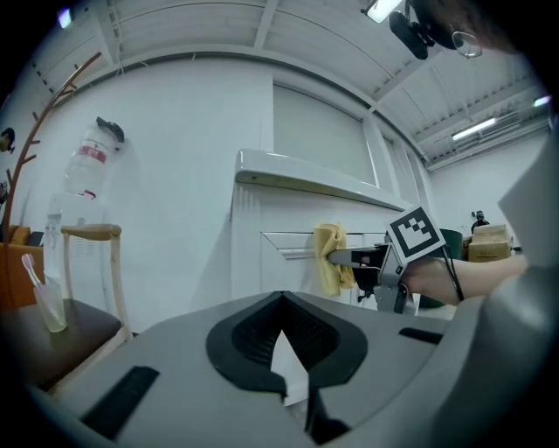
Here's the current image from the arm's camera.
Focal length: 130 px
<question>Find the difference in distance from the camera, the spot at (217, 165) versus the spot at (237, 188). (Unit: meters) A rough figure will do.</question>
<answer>0.48 meters</answer>
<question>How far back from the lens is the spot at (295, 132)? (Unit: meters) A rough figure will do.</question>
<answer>1.13 meters</answer>
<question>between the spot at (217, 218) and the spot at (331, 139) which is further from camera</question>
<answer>the spot at (331, 139)</answer>
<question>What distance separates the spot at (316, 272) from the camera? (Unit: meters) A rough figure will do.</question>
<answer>0.27 meters</answer>
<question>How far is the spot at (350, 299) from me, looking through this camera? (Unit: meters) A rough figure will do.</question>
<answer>0.30 meters</answer>
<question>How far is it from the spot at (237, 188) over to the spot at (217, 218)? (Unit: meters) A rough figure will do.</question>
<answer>0.51 meters</answer>
